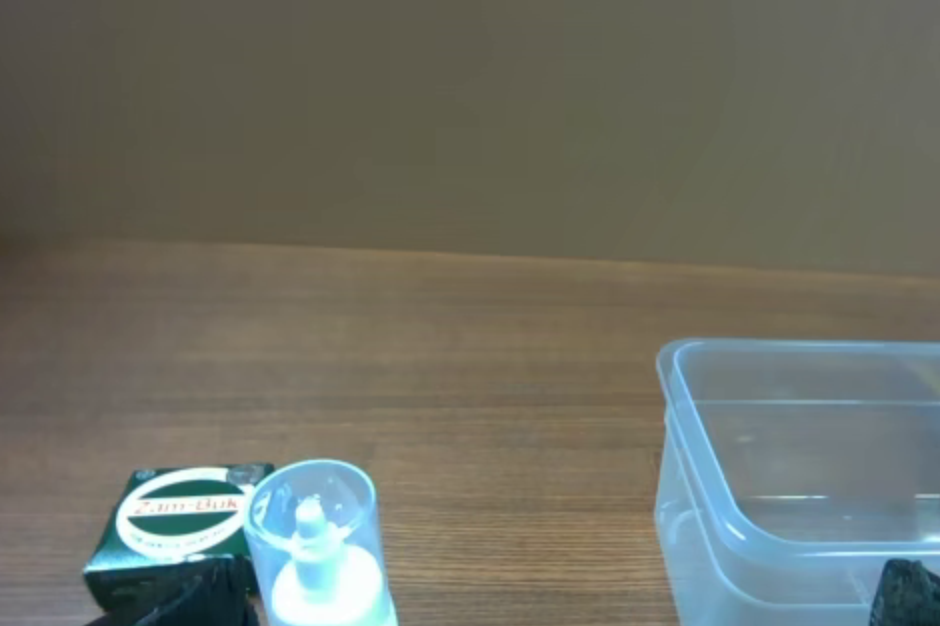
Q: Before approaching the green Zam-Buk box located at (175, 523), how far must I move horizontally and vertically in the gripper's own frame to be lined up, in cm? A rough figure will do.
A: Move 17 cm left and 11 cm down.
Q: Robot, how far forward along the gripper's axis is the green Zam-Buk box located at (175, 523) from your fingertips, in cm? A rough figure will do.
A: It's 15 cm.
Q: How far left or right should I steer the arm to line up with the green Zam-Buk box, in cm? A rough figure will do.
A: Close to 17 cm left.
